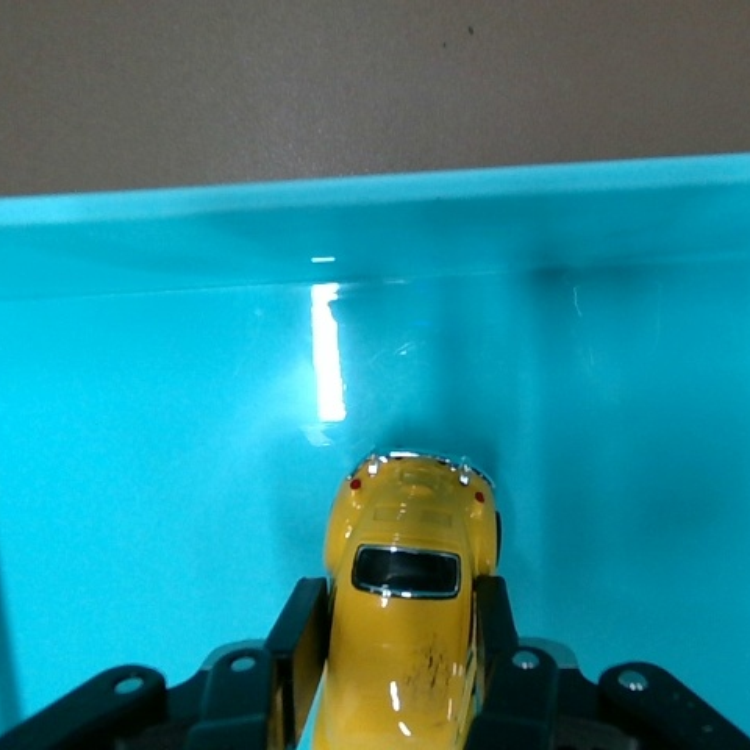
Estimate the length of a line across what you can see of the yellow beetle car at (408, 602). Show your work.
Physical size: about 3.5 cm
Edges: (329, 598), (476, 607)
Size in the image = sqrt((476 - 329)^2 + (607 - 598)^2) = 147 px
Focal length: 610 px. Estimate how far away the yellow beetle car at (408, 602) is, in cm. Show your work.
Depth = focal length * physical size / size in the image = 610 * 3.5 / 147 = 14.5 cm
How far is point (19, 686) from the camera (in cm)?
19.3
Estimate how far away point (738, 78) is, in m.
0.169
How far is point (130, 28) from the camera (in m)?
0.167
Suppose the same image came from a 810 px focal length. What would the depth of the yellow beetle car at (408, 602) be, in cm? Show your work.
Depth = focal length * physical size / size in the image = 810 * 3.5 / 147 = 19.3 cm
